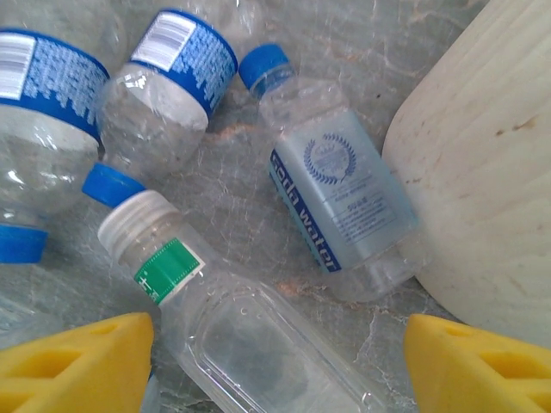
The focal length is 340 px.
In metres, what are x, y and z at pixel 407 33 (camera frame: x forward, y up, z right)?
(0.286, 0.145, 0.110)

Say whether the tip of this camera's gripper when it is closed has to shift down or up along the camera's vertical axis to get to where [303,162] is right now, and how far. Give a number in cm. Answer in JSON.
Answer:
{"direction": "up", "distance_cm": 5.7}

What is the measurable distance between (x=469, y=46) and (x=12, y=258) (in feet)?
0.802

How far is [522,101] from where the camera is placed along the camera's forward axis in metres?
0.121

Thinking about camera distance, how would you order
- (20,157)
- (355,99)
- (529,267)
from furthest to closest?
(355,99)
(20,157)
(529,267)

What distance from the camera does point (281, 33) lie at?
0.262 metres

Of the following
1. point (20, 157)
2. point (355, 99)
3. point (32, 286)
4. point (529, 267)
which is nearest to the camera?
point (529, 267)

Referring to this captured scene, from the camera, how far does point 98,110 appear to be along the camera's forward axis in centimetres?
18.1

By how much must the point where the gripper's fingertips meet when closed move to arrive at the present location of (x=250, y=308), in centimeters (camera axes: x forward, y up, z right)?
(6.3, -1.4, -1.3)

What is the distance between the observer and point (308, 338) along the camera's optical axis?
16.0 cm

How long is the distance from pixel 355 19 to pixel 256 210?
0.606ft

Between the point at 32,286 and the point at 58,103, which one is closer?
the point at 58,103

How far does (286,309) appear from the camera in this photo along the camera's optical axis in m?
0.164

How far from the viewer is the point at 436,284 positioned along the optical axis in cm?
21.2

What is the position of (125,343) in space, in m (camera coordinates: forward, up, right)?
(0.076, -0.032, -0.035)

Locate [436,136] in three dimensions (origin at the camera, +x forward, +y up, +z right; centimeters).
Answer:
(17.5, 3.5, 8.2)

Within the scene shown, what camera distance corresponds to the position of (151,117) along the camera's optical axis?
17.9 centimetres

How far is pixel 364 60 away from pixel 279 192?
0.463 feet

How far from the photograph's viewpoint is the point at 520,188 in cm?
12.7

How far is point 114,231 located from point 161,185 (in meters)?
0.060

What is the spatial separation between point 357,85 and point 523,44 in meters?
0.146

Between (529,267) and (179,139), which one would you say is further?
(179,139)

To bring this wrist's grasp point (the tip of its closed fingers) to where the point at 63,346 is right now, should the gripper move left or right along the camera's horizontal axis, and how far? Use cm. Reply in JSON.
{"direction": "left", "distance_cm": 4.6}

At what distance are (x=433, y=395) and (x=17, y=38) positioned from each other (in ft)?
0.727

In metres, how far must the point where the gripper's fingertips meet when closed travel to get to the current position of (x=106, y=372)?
0.044

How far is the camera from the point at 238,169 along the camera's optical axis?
0.228m

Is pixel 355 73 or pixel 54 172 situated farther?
pixel 355 73
